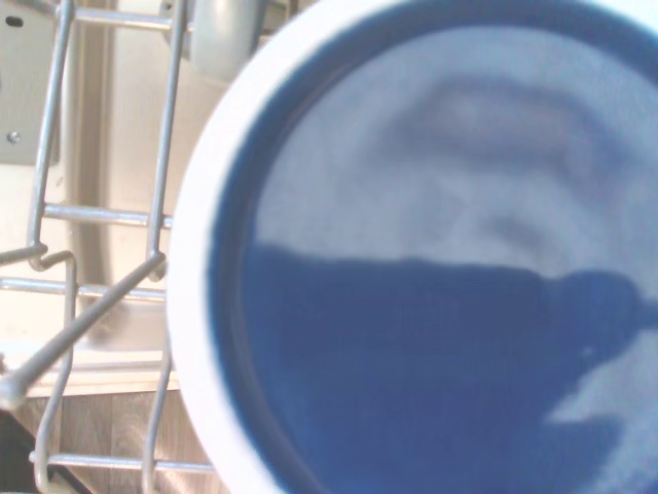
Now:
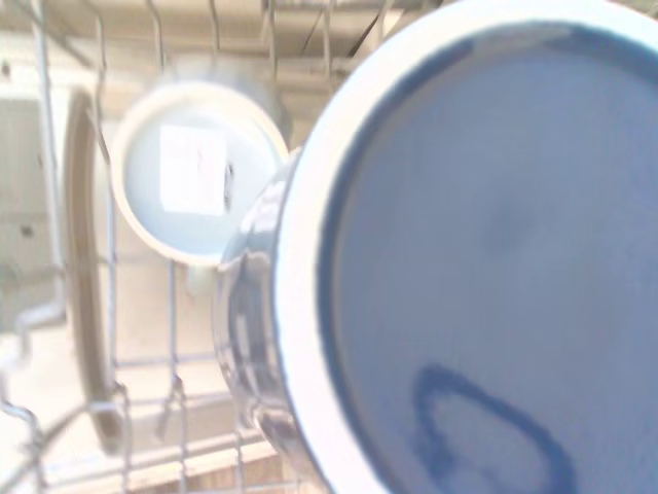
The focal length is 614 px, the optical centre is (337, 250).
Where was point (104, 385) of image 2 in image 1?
[102, 258]
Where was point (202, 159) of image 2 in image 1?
out of view
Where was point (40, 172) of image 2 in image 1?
out of view
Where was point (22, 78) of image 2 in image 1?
out of view
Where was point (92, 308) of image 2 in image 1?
[99, 152]
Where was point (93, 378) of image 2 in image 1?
[88, 246]
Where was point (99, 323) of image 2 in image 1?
[106, 175]
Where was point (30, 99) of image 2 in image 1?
out of view
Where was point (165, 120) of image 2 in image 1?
out of view
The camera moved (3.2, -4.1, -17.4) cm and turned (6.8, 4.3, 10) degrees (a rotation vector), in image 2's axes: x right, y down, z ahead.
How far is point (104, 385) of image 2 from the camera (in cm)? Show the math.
In image 1: (102, 258)
Lens distortion: small
Without the rotation = (102, 258) rotated by (-6.8, -4.3, -10) degrees = (56, 379)
Disparity in x = 56 − 104 = -48 px
Pixels from centre = 56 − 337 = -281 px
Depth = (focal length × move right − pixels from centre × move ahead) ÷ disparity = (614 × 3.2 − (-281) × (-17.4)) ÷ (-48) = (1964.8 − 4889.4) ÷ (-48) = -2924.6 ÷ (-48) = 60.9 cm
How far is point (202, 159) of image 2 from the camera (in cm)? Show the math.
In image 1: out of view, so can't triangulate
Estimated depth ≈ 28.2 cm
